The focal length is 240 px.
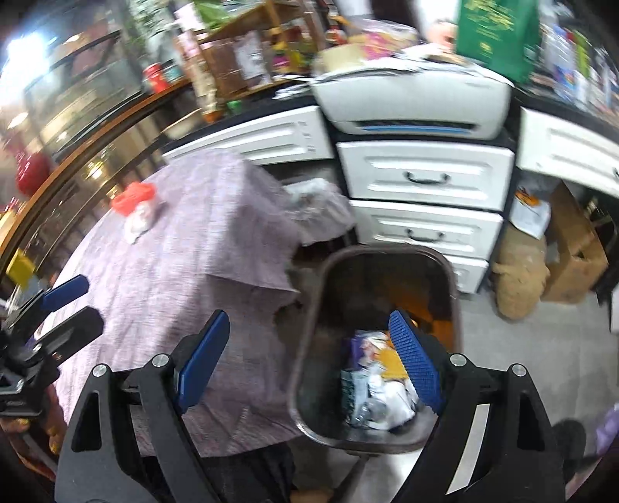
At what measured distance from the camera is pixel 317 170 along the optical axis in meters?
0.669

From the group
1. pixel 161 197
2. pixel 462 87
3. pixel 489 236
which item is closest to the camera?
pixel 462 87

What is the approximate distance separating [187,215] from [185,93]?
1304 mm

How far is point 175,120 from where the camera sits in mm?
1198

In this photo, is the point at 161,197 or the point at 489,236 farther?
the point at 489,236

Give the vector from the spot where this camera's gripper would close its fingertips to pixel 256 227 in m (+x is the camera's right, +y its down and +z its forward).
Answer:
(-0.068, -0.065, 0.157)

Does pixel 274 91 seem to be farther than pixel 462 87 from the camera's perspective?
Yes

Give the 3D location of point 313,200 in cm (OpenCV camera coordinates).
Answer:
(0.9, -14.6, 68.8)

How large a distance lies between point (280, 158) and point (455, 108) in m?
0.484

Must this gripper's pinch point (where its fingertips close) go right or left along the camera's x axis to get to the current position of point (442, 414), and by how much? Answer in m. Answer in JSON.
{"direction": "right", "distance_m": 0.036}

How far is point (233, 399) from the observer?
224 millimetres

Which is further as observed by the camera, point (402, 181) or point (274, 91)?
point (274, 91)

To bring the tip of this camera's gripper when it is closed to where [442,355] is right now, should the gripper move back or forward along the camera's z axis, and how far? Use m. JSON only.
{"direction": "back", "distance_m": 0.056}

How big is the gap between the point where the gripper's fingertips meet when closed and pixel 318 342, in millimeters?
221

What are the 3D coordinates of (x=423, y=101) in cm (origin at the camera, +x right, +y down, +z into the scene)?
(21.3, -28.2, 35.0)

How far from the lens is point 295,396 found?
25.0 centimetres

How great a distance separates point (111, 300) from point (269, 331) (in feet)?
0.732

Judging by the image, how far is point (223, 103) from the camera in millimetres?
684

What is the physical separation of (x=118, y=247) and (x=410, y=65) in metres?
0.629

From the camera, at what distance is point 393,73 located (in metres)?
0.328

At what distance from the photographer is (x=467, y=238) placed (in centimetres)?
56.3

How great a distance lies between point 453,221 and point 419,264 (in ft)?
0.960

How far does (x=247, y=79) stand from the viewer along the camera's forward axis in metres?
0.690

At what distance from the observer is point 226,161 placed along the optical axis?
395 mm

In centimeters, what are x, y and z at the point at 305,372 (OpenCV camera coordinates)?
(-0.8, 15.6, 27.7)

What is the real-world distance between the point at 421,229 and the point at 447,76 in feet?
1.391

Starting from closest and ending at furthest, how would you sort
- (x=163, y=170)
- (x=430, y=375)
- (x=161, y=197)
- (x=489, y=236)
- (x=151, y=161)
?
(x=430, y=375) < (x=161, y=197) < (x=489, y=236) < (x=163, y=170) < (x=151, y=161)
